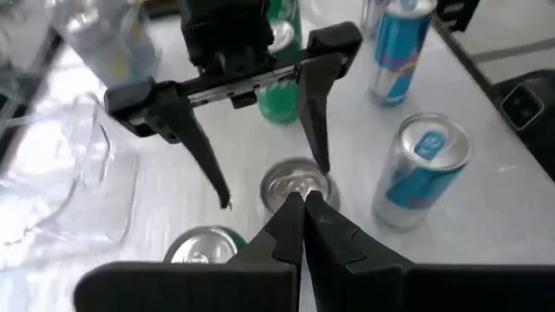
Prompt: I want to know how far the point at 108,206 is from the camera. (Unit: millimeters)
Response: 363 mm from the camera.

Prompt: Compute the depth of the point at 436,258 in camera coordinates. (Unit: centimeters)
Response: About 27.8 cm.

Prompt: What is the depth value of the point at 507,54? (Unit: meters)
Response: Estimated at 1.318 m.

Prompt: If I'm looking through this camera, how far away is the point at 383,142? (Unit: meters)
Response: 0.357 m.

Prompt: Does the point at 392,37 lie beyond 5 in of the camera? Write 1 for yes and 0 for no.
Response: 1

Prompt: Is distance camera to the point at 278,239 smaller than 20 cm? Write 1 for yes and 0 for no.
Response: 1

